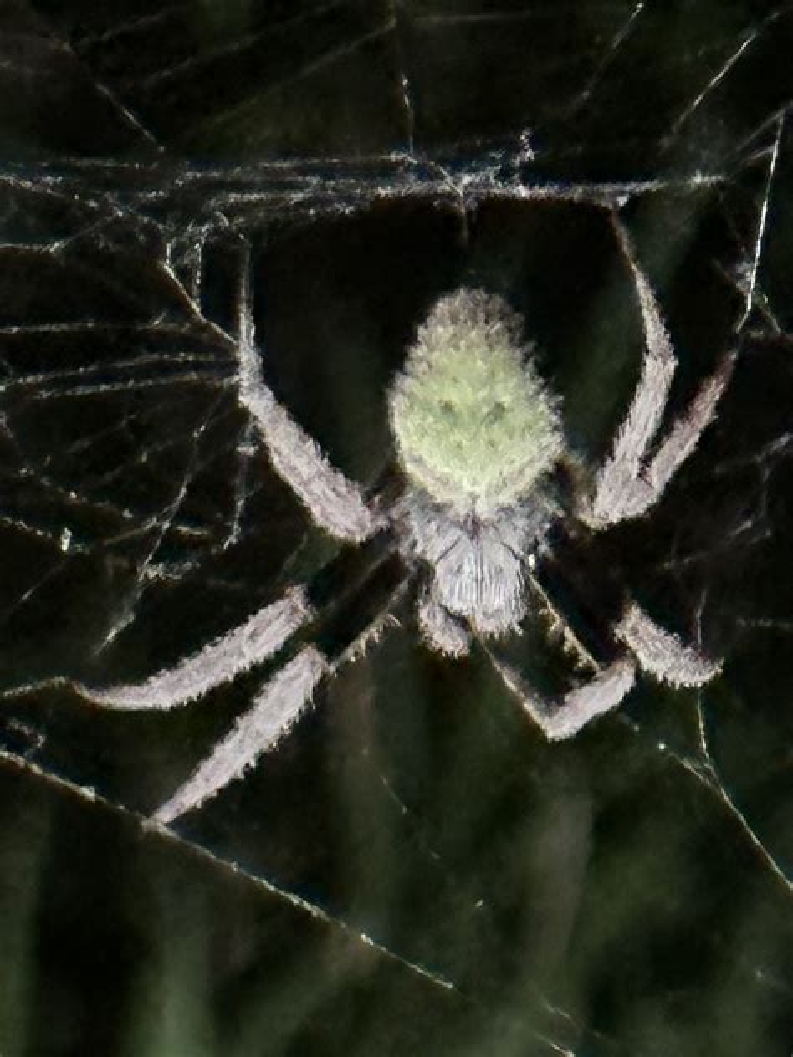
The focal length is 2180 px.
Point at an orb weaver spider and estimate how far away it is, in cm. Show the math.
Location: (449, 522)
Opposite edges: (112, 708), (730, 357)
Apparent size = √((730 − 112)² + (708 − 357)²) = 711 px
Physical size ≈ 3.6 cm
Depth = focal length × physical size / apparent size = 2180 × 3.6 / 711 = 11.0 cm
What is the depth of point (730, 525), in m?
0.11
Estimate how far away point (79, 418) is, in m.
0.11
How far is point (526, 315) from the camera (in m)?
0.11
